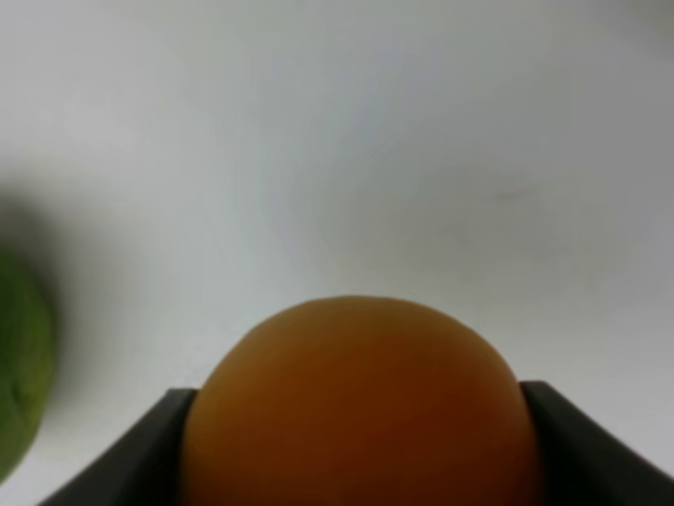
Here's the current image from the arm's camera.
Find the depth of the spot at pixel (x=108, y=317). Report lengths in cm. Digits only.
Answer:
20.4
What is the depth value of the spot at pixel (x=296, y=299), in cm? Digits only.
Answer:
20.1
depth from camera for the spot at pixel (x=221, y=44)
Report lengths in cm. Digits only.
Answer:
18.0
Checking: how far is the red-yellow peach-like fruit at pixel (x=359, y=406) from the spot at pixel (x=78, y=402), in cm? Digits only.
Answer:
15.1
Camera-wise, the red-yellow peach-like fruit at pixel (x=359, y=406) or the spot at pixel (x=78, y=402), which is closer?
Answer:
red-yellow peach-like fruit at pixel (x=359, y=406)
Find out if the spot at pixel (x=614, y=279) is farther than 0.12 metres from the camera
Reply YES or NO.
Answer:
YES.
